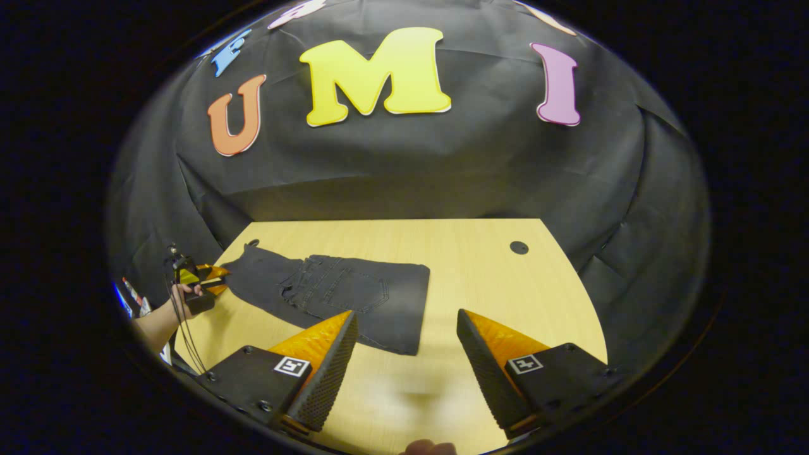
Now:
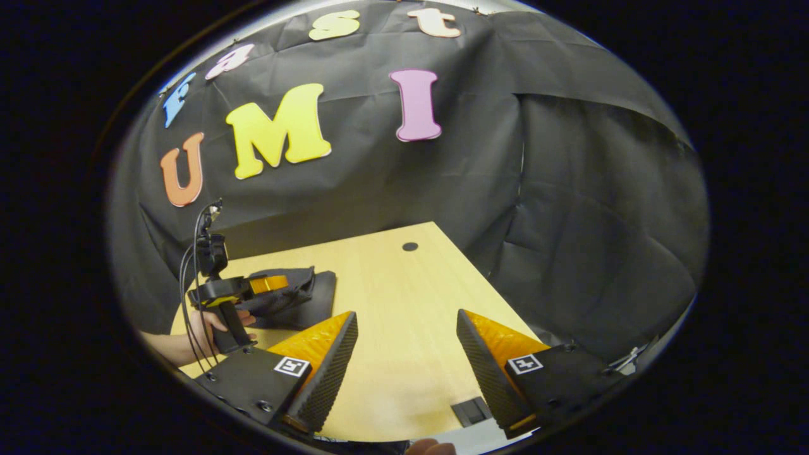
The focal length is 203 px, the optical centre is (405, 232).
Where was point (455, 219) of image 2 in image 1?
[564, 223]
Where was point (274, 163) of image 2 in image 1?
[366, 110]
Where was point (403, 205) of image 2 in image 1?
[519, 195]
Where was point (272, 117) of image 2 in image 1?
[368, 56]
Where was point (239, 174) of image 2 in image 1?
[312, 120]
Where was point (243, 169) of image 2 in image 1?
[318, 114]
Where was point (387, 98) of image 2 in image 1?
[526, 67]
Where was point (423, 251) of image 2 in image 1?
[534, 257]
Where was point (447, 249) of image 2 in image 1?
[559, 262]
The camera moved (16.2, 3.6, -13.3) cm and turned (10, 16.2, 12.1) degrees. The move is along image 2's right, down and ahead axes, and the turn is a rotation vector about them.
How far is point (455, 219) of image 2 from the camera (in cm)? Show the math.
In image 1: (564, 223)
Lens distortion: too large to triangulate
Estimated depth ≈ 82.9 cm
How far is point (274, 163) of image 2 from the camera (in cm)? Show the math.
In image 1: (366, 110)
Lens distortion: too large to triangulate
Estimated depth ≈ 52.2 cm
